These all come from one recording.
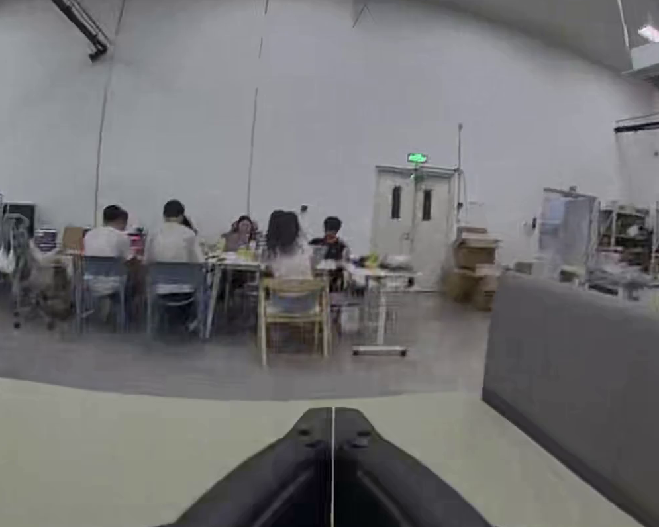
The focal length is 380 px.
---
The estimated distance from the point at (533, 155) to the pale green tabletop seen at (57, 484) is 8.2 m.
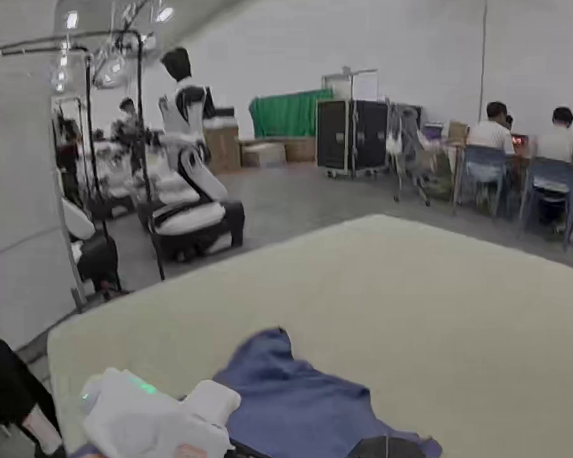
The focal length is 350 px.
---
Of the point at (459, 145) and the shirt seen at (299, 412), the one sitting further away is the point at (459, 145).
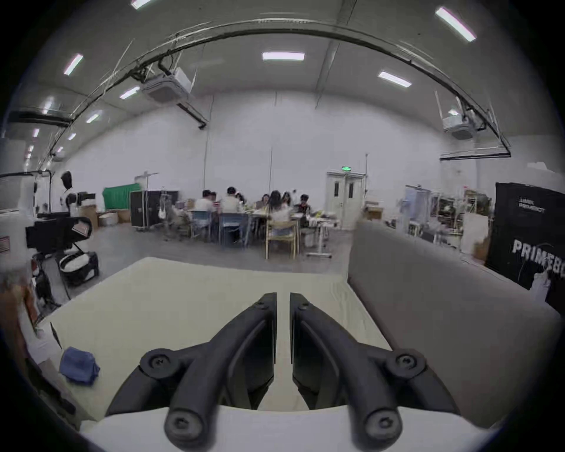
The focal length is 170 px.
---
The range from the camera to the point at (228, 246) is 3.6 m.
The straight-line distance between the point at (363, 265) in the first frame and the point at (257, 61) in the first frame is 4.2 m.
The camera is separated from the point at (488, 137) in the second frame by 3.0 m.
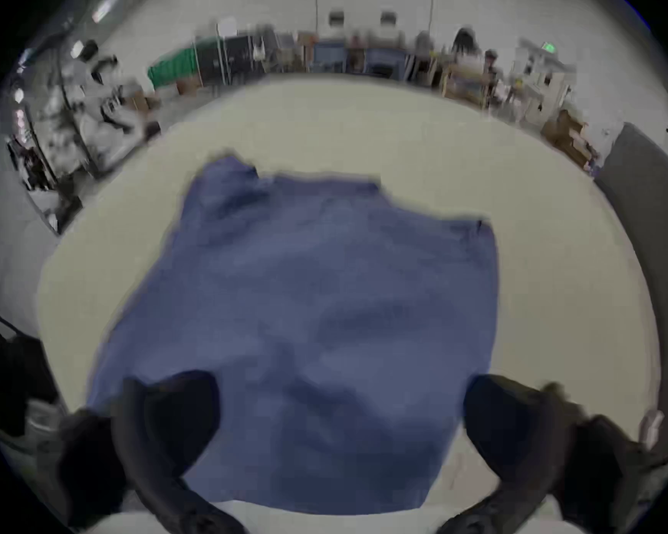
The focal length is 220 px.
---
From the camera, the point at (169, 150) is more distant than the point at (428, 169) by 0.1 m.
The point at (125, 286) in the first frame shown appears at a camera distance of 3.2 m.
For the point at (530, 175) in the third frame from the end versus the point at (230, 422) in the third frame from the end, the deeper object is the point at (530, 175) in the third frame from the end.
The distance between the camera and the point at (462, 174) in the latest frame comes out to 0.3 m.
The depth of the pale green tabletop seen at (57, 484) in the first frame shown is 0.7 m.
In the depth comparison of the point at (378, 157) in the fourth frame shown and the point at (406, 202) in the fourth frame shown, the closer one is the point at (406, 202) in the fourth frame shown.
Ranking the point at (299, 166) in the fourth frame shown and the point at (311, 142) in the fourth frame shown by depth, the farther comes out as the point at (311, 142) in the fourth frame shown.
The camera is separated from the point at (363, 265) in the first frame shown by 3.5 m.
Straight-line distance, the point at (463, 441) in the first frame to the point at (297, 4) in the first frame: 6.8 m.
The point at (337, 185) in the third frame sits 5.9 m from the camera.
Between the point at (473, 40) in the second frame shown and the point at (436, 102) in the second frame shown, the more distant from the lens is the point at (436, 102) in the second frame shown.
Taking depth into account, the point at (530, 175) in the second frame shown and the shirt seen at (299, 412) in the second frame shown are 2.9 m apart.
